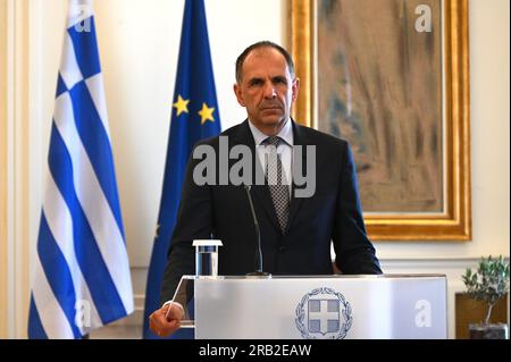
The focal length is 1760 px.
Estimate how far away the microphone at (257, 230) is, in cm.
455.5
